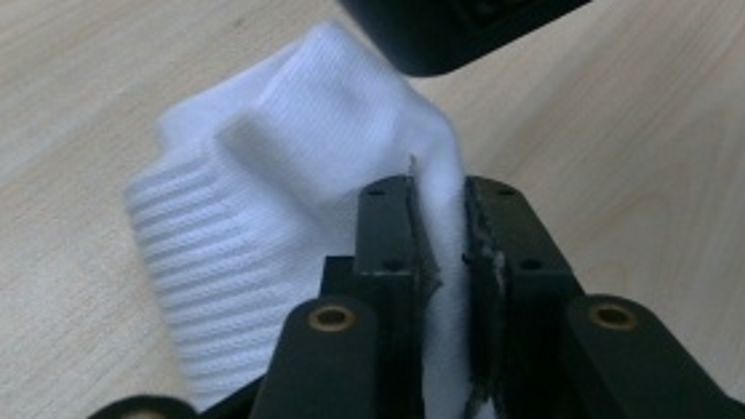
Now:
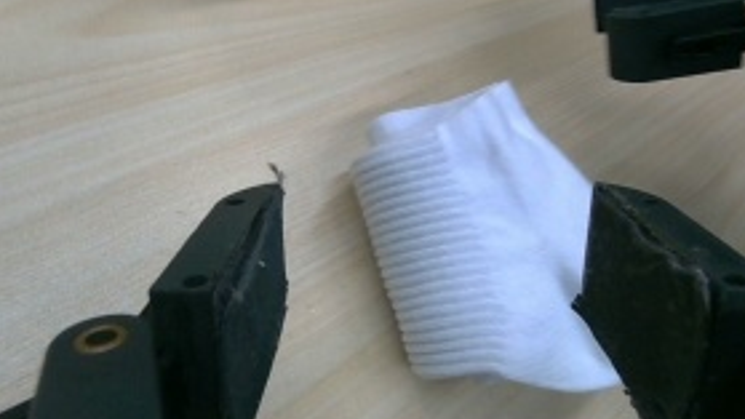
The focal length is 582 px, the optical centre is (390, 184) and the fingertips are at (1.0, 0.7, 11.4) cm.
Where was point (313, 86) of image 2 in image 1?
[84, 93]
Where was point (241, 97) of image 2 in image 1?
out of view
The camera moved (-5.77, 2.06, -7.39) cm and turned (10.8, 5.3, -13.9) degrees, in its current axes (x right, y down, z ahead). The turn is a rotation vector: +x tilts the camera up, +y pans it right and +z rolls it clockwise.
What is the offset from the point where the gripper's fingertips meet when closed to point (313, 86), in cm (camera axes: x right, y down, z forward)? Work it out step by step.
Match in image 1: (84, 93)
Lens distortion: small
With the camera's turn undone = (84, 93) rotated by (-10.8, -5.3, 13.9) degrees = (40, 121)
Disparity in x = 40 - 313 = -273 px
Pixels from centre = 40 - 390 = -350 px
Depth = (focal length * move right - pixels from centre * move ahead) / disparity = (582 * (-5.77) - (-350) * (-7.39)) / (-273) = (-3358.14 - 2586.5) / (-273) = -5944.64 / (-273) = 21.8 cm
Right of the camera = (x - centre x) * depth / focal length = (313 - 390) * 21.8 / 582 = -2.9 cm
Down from the camera = (y - centre y) * depth / focal length = (86 - 184) * 21.8 / 582 = -3.7 cm
Offset = (right, down, depth) - fingertips = (-2.9, -3.7, 21.8) - (1.0, 0.7, 11.4) = (-3.9, -4.4, 10.4) cm
Between the fingers? no
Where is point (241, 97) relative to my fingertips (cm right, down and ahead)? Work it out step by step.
Match in image 1: out of view, so can't triangulate
Estimated depth: about 20.0 cm
Right of the camera = (x - centre x) * depth / focal length = (241 - 390) * 20.0 / 582 = -5.1 cm
Down from the camera = (y - centre y) * depth / focal length = (97 - 184) * 20.0 / 582 = -3.0 cm
Offset = (right, down, depth) - fingertips = (-5.1, -3.0, 20.0) - (1.0, 0.7, 11.4) = (-6.1, -3.7, 8.6) cm
Between the fingers? no
